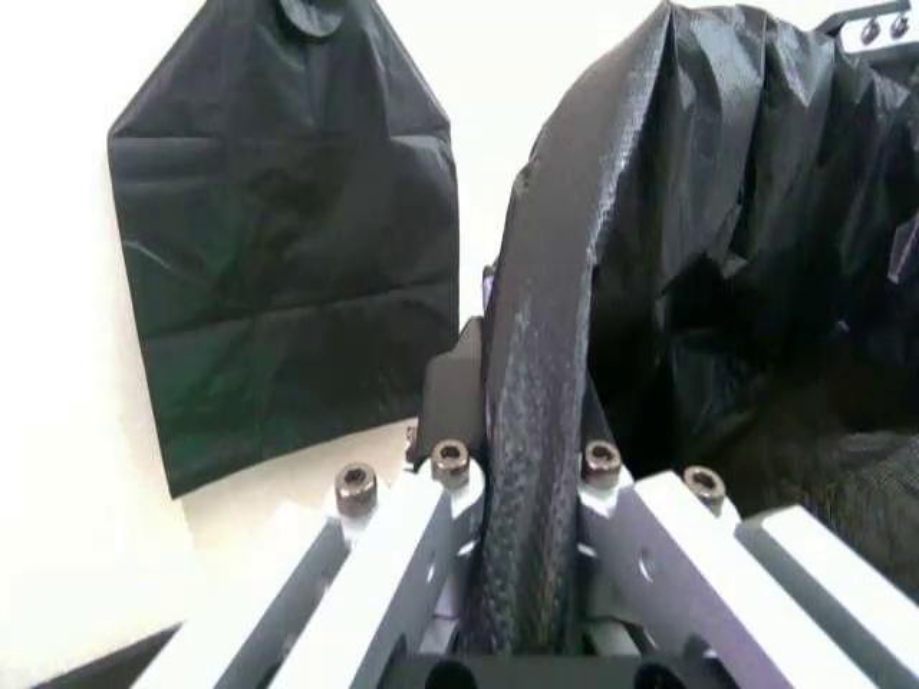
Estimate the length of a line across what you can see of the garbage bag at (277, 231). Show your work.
True size ≈ 30.1 cm
Endpoints: (124, 260), (455, 199)
Size in pixels = sqrt((455 - 124)^2 + (260 - 199)^2) = 337 px
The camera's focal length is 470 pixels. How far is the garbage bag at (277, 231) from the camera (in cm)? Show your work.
Distance = focal length * true size / size in pixels = 470 * 30.1 / 337 = 42.0 cm
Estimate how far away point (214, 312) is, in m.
0.406
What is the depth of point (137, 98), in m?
0.351
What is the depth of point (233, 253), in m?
0.402
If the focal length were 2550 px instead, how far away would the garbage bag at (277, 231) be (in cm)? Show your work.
Distance = focal length * true size / size in pixels = 2550 * 30.1 / 337 = 227.8 cm
